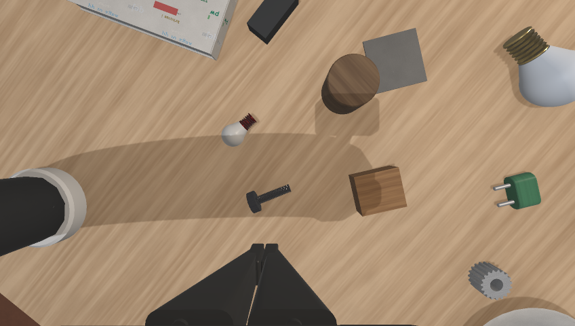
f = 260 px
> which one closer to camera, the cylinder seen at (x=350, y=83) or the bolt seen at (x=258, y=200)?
I'd say the cylinder.
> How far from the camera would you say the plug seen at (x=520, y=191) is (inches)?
The camera is 10.9 inches from the plug seen at (x=520, y=191).
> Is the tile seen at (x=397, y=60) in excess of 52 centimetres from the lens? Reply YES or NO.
NO.
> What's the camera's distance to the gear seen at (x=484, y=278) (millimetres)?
Somewhere near 278 millimetres.
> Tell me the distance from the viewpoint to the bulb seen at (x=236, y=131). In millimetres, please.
Close to 274 millimetres.
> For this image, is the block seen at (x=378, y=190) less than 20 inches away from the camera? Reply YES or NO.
YES.
